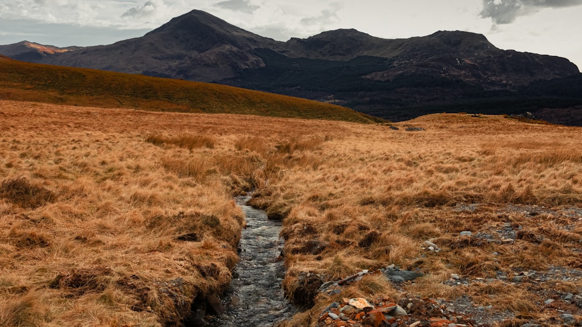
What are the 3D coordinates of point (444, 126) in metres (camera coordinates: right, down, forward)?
(26.15, -6.25, 59.66)

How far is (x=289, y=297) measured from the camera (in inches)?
327

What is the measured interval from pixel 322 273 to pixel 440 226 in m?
4.43

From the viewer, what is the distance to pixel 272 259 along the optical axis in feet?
34.6

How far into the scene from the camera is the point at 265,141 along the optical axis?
109 ft

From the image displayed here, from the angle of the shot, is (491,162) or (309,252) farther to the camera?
(491,162)

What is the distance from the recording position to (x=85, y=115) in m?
41.9

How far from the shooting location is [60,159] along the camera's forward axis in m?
18.1

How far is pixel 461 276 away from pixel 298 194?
9.85m

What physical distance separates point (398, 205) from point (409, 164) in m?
9.61

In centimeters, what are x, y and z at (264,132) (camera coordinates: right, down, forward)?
(-304, -350, 3984)

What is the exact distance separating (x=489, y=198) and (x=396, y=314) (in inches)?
348

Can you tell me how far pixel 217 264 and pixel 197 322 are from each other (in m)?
1.85

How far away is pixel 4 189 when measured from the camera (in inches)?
454

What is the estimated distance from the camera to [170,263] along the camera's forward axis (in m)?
8.30

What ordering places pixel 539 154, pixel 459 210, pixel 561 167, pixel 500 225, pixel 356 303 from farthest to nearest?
pixel 539 154 > pixel 561 167 > pixel 459 210 > pixel 500 225 > pixel 356 303

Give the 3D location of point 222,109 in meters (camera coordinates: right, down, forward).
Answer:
(-14.21, -11.34, 72.88)

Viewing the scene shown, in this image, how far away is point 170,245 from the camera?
951cm

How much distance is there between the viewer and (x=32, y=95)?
61375 mm

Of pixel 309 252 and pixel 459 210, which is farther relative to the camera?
pixel 459 210

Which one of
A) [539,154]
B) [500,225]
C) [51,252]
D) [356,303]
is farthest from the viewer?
[539,154]

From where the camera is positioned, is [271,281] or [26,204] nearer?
[271,281]

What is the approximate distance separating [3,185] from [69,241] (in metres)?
5.20
